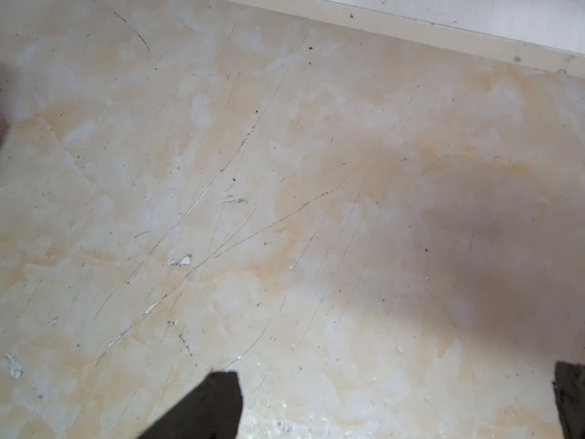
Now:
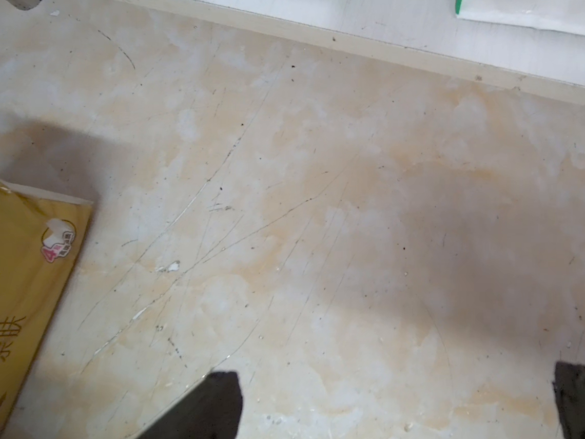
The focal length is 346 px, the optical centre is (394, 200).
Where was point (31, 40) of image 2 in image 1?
[50, 24]
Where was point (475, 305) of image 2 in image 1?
[504, 316]
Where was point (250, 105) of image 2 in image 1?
[265, 90]
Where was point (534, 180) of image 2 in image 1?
[577, 177]
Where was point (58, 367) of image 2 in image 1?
[73, 358]
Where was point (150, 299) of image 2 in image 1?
[161, 293]
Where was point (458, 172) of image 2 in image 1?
[489, 166]
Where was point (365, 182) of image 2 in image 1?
[385, 175]
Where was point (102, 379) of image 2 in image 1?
[115, 373]
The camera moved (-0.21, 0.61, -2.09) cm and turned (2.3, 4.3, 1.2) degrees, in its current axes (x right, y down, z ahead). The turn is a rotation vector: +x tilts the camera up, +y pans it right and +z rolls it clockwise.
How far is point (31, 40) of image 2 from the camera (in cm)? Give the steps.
Match in image 1: (50, 24)
Lens distortion: small, but non-square pixels can throw off triangulation
Estimated depth ≈ 27.1 cm
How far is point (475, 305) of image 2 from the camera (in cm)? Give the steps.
Match in image 1: (504, 316)
Lens distortion: small, but non-square pixels can throw off triangulation
Estimated depth ≈ 21.8 cm
